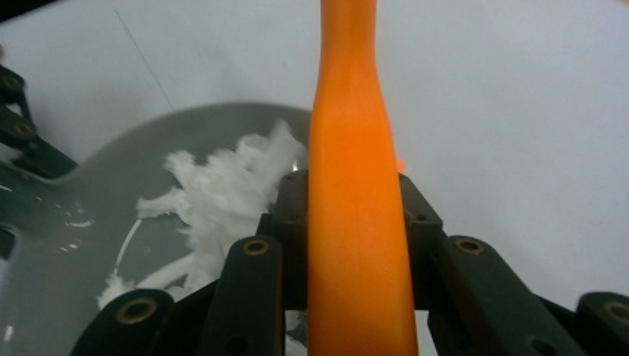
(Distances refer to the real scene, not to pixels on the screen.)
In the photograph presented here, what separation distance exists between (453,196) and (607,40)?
0.539 feet

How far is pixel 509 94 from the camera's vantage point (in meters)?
0.202

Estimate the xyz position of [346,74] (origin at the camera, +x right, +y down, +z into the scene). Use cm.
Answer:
(1.0, -3.0, 9.5)

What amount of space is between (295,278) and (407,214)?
32 millimetres

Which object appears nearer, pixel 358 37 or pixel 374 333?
pixel 374 333

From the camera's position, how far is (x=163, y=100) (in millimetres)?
226

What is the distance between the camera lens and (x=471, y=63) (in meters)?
0.217

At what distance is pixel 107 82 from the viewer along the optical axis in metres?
0.240

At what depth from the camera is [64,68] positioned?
250 millimetres

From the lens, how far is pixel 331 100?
9.3 cm

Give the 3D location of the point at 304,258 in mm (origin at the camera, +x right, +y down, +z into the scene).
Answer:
(-2, 20, 79)

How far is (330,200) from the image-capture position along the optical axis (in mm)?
79

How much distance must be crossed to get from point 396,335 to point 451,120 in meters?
0.162

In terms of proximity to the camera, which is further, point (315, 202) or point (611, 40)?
point (611, 40)

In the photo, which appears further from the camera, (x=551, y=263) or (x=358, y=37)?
(x=551, y=263)

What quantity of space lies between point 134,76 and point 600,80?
0.317m

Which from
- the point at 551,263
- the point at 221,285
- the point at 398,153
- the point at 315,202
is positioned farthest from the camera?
the point at 398,153

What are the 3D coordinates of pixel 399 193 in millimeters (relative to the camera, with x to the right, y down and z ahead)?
(22, 4, 82)

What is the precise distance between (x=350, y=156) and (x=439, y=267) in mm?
34

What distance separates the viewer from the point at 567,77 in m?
0.204

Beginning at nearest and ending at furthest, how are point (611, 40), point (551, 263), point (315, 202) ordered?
point (315, 202) → point (551, 263) → point (611, 40)

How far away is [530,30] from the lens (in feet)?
0.743
